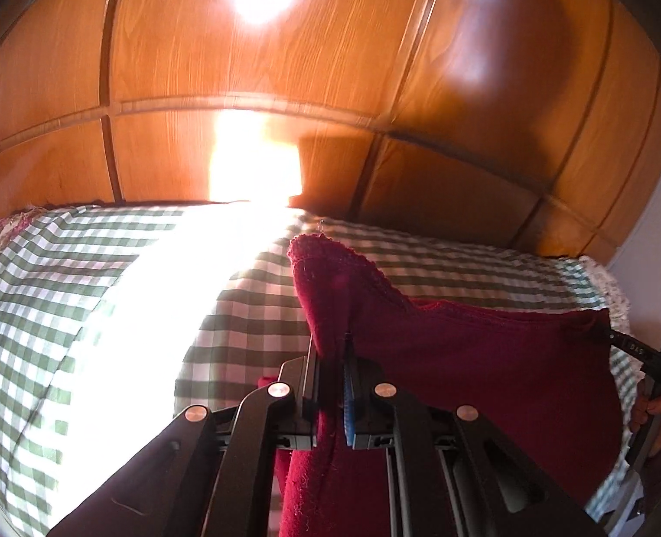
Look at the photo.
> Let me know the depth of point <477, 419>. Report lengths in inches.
That's 2.3 in.
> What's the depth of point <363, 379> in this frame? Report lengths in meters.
Approximately 0.084 m.
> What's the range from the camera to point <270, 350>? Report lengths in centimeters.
22.9 cm, roughly.
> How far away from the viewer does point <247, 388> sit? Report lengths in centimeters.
Maybe 19.9 cm.
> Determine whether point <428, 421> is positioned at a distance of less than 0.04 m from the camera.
No
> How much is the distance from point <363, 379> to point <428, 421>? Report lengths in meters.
Around 0.028 m, point to point.
